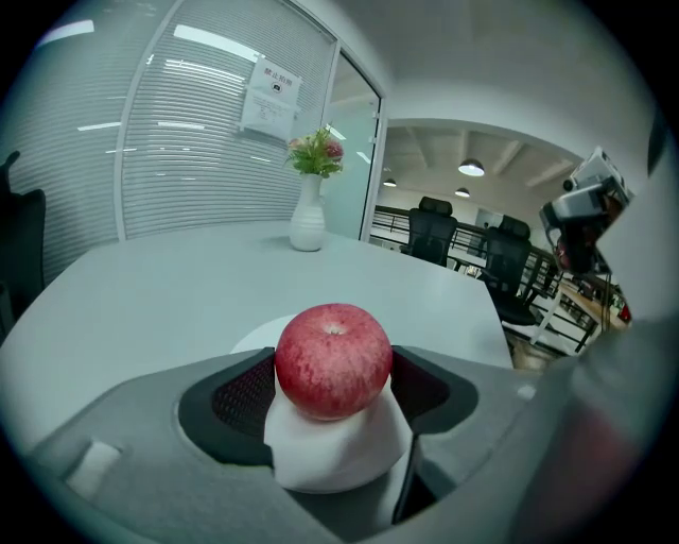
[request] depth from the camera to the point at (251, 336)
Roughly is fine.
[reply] approx. 5 inches
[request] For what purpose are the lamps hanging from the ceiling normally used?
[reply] They are normally used to illuminate the room.
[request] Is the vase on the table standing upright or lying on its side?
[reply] The vase is standing upright.
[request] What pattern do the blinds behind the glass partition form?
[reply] Narrow horizontal stripes
